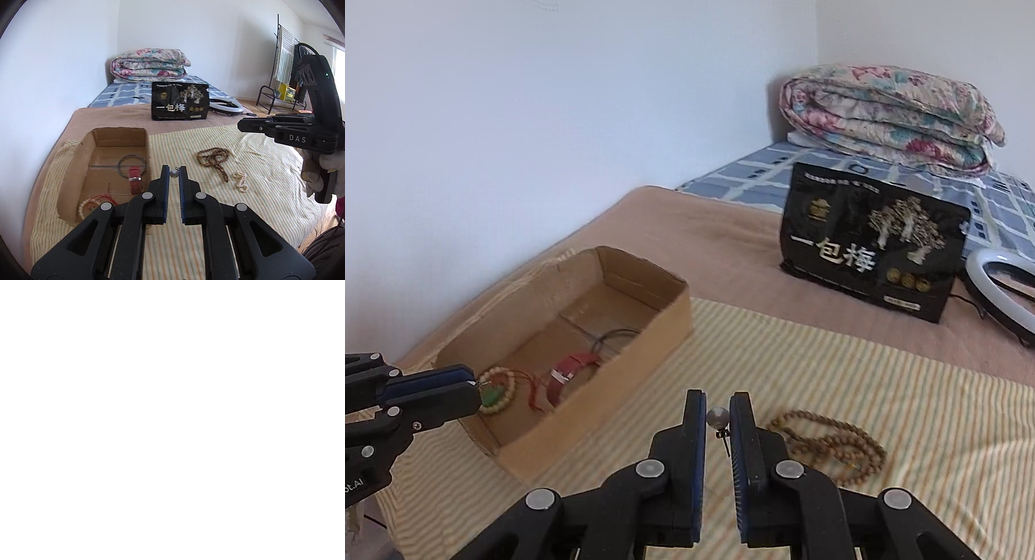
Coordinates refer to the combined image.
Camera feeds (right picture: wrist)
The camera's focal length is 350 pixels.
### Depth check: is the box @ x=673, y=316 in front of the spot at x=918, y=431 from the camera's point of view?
No

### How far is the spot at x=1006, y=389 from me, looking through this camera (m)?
0.252

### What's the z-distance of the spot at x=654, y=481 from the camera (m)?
0.071

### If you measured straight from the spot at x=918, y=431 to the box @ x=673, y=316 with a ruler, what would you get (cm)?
26.1

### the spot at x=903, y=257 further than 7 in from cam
Yes

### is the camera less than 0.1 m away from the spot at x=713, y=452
No

